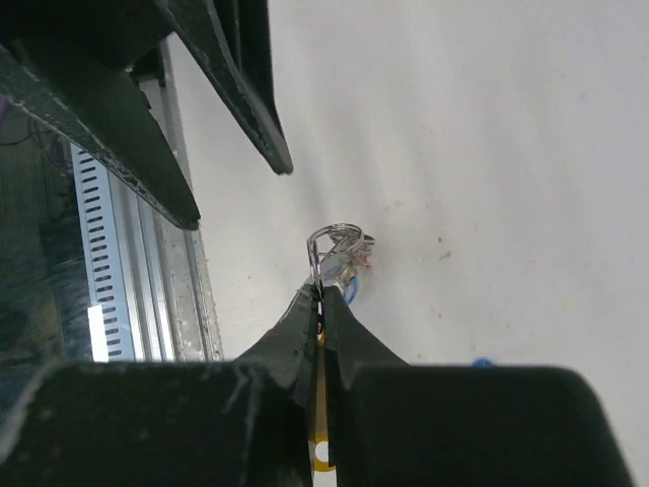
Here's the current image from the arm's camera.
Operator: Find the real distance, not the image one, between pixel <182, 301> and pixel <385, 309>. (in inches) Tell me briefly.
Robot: ~8.0 inches
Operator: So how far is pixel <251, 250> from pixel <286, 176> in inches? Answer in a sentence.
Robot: My estimate is 3.3 inches.
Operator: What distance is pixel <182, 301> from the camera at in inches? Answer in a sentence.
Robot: Pixel <182, 301> sits about 15.6 inches away.
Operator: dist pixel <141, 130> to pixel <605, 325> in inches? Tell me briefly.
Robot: About 16.1 inches.
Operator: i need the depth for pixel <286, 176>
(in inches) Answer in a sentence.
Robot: It's roughly 16.0 inches from the lens.
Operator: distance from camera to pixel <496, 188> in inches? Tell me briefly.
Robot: Maybe 15.3 inches.
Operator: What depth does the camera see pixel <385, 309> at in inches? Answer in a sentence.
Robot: It's 14.9 inches away.
